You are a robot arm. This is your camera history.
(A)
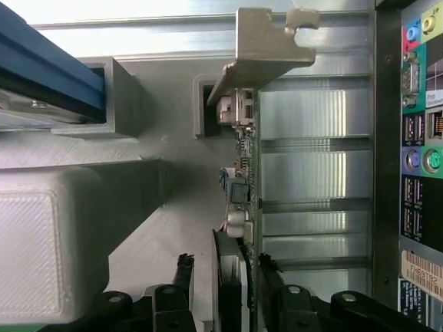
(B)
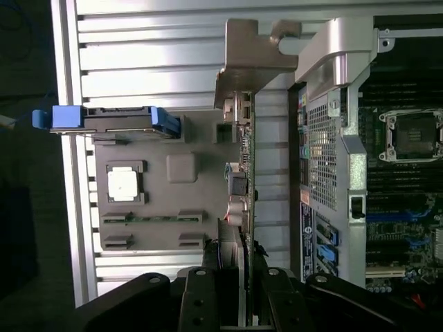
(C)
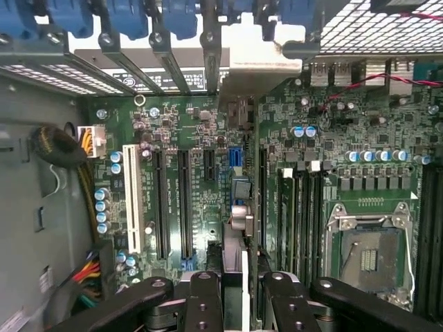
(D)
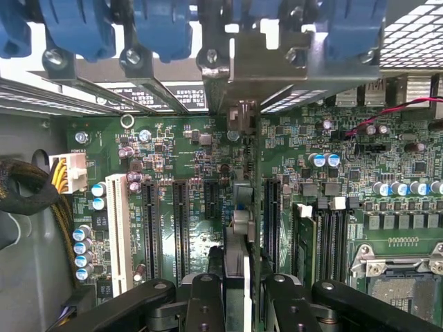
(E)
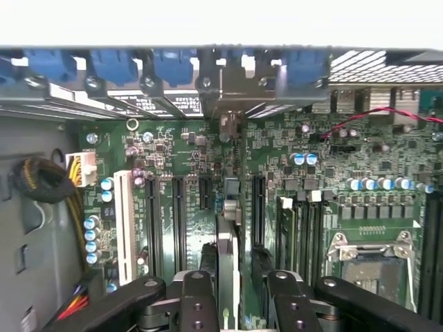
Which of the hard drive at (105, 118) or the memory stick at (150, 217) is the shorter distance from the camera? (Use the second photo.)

The hard drive, it seems.

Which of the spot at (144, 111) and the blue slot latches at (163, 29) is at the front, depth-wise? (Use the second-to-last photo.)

The closer one is the blue slot latches at (163, 29).

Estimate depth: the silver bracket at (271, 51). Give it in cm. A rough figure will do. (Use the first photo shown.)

The depth is 7cm.

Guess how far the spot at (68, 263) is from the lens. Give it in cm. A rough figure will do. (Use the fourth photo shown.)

The depth is 19cm.

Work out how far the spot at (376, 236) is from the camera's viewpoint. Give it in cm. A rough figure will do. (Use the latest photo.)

22cm, roughly.

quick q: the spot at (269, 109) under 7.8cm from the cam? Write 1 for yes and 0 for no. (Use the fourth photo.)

0

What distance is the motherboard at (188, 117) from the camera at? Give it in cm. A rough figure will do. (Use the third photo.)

The motherboard at (188, 117) sits about 22cm away.

